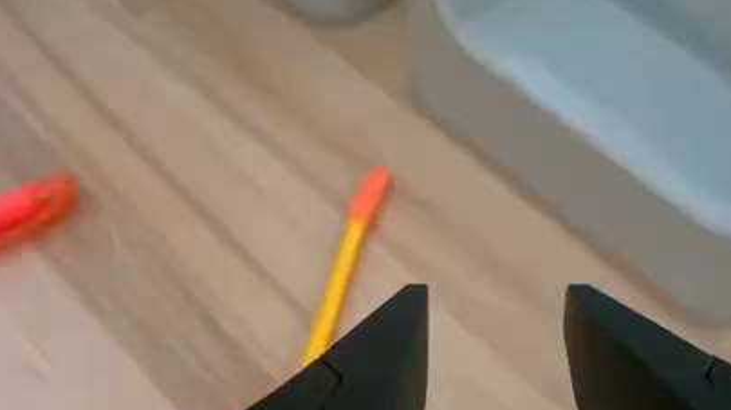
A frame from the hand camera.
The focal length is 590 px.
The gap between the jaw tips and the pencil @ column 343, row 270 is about 5 inches.
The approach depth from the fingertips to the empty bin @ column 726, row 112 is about 7 inches.
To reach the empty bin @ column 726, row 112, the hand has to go right.
